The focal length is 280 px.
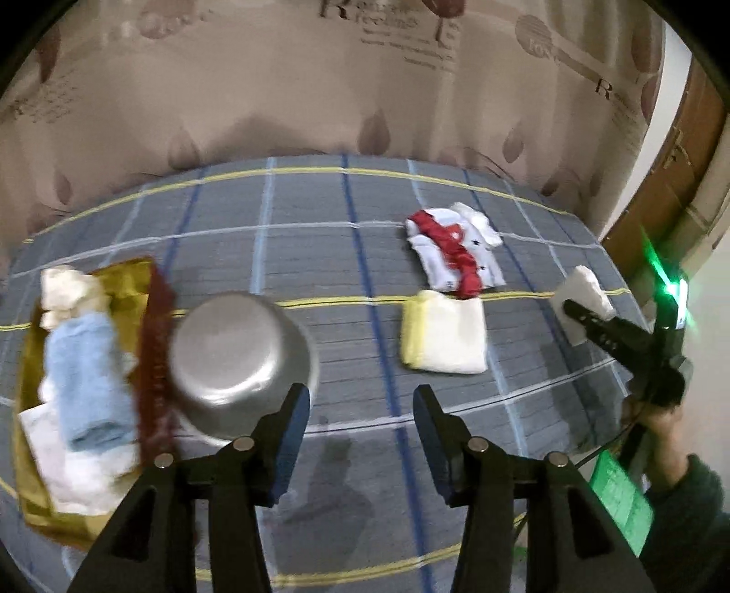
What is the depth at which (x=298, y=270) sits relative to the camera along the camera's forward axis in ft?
0.86

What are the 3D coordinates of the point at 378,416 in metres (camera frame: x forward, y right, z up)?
(0.196, 0.013, -0.074)

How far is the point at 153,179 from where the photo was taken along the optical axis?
1.024ft

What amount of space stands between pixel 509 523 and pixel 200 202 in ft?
1.32

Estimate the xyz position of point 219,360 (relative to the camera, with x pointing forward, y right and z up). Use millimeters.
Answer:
(161, -90, -29)

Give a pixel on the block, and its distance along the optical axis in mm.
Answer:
(581, 292), 238 mm

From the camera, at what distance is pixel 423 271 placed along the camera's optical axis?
28.8 cm

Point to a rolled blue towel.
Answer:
(86, 383)

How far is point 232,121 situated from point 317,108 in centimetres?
12.0

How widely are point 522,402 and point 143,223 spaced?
0.48 meters

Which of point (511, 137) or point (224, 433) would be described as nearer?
point (224, 433)

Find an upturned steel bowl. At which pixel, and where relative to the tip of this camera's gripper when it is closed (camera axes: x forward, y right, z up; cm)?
[241, 351], offset (3.6, -7.5, 1.1)

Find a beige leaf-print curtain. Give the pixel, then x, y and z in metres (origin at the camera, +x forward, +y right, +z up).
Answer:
[319,91], at (0.286, -0.055, 0.300)

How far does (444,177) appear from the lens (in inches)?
15.73

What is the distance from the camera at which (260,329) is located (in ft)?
0.58

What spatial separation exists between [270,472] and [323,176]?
1.208ft

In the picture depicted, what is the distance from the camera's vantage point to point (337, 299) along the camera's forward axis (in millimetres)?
250

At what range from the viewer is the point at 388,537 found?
0.14m

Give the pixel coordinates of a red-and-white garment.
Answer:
(456,256)

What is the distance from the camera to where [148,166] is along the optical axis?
0.29 m

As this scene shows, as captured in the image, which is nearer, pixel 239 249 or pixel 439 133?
pixel 239 249

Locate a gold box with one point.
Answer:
(27, 479)

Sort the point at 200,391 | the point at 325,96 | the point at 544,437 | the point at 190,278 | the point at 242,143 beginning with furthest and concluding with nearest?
the point at 242,143
the point at 325,96
the point at 190,278
the point at 544,437
the point at 200,391
